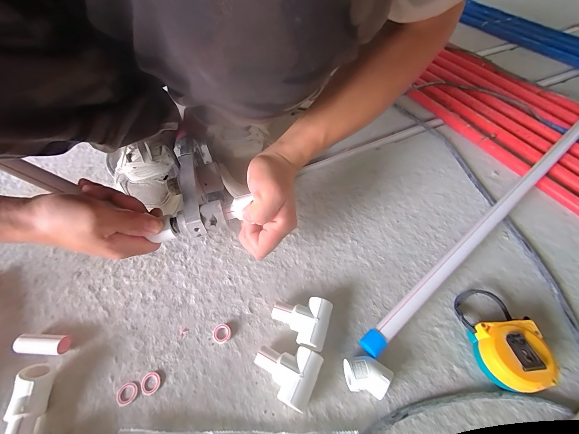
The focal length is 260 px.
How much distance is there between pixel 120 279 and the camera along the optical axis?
0.365 metres

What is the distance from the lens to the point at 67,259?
0.387 meters

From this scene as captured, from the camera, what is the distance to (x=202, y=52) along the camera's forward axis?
0.110 meters

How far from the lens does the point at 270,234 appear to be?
0.980ft

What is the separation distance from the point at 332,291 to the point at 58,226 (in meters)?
0.304

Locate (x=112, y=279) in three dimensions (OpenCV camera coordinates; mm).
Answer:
(-246, 87, 365)

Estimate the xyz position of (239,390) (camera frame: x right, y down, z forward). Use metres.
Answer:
(-0.054, 0.188, 0.283)

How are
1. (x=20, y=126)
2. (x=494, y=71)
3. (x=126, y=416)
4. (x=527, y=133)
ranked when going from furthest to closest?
(x=494, y=71), (x=527, y=133), (x=126, y=416), (x=20, y=126)

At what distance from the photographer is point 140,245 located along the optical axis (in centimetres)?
30.2

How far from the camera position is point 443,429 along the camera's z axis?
0.259 m

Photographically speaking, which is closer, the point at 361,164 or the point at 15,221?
the point at 15,221

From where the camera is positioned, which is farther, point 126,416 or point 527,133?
point 527,133

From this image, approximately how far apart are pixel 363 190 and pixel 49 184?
42.5 centimetres

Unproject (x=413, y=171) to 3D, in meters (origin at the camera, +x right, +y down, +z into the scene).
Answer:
(0.223, -0.082, 0.472)

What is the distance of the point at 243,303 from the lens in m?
0.340

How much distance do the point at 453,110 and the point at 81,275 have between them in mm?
727

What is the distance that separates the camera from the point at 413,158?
1.621ft

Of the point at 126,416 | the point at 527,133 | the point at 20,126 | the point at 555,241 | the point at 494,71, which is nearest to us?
the point at 20,126

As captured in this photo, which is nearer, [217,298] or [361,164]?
[217,298]

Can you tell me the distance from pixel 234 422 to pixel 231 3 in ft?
1.100

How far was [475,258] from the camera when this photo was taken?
369 millimetres

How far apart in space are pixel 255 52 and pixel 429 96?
0.618 m
